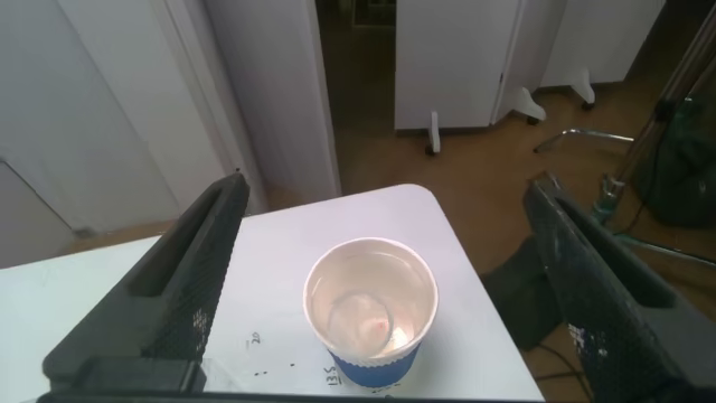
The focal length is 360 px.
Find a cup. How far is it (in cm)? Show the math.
Location: (371, 287)
Edges: (307, 278), (424, 336)
Apparent span = sqrt((424 - 307)^2 + (336 - 278)^2) = 131 px
Physical span: about 7.4 cm
Distance = focal length * physical span / apparent span = 360 * 7.4 / 131 = 20.3 cm
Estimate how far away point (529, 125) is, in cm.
157.3
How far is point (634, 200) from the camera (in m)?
1.252
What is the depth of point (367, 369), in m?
0.205
